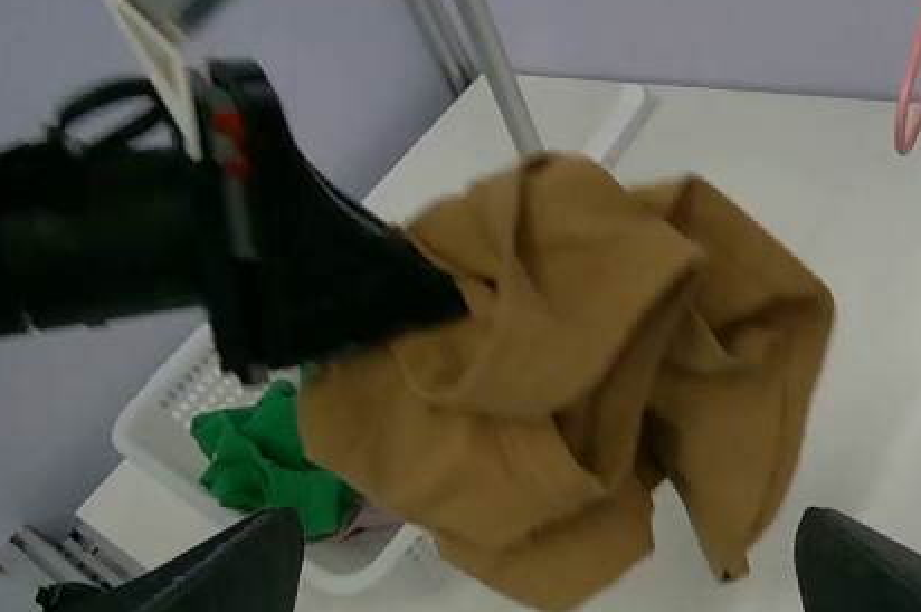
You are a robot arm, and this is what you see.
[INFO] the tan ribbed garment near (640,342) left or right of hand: right
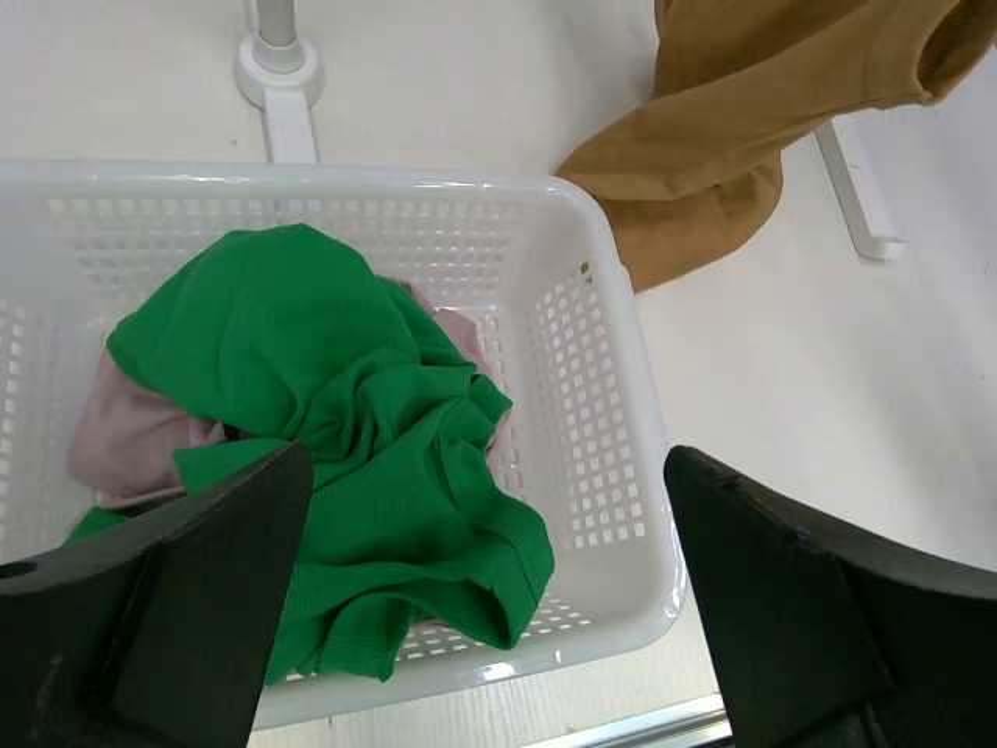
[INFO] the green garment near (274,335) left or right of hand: left
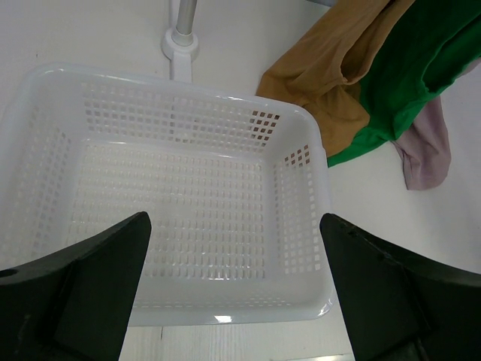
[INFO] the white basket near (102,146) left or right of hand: left
